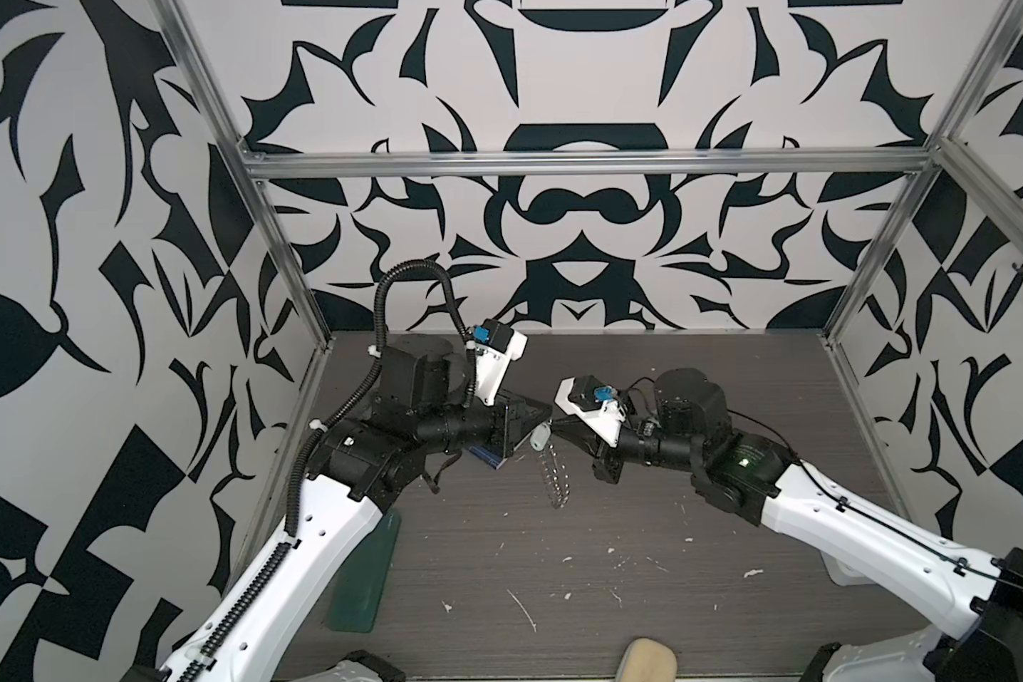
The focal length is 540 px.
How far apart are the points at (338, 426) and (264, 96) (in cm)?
68.8
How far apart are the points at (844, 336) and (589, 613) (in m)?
0.871
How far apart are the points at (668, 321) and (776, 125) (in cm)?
46.6
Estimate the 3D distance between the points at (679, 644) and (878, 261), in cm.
84.5
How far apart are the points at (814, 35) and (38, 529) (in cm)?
118.8
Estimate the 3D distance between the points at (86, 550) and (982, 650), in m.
0.919
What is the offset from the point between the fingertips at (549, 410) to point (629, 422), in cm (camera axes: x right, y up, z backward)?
9.3, -1.2, 5.4
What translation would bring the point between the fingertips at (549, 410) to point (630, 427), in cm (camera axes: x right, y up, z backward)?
9.3, -1.7, 6.0
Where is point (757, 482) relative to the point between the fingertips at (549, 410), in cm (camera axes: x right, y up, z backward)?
20.5, -6.4, 15.4
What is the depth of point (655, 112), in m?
0.893
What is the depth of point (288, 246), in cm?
108.0
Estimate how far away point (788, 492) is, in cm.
51.6
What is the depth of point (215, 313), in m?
0.900
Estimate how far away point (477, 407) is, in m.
0.592
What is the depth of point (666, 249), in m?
1.116
